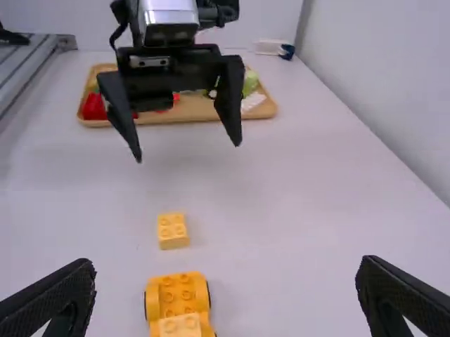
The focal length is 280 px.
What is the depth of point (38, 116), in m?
0.492
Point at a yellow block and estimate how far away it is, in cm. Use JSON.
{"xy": [172, 232], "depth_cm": 30.7}
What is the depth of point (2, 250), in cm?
29.7
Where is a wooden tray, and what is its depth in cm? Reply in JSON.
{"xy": [194, 107], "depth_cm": 55.3}
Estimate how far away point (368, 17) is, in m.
0.573
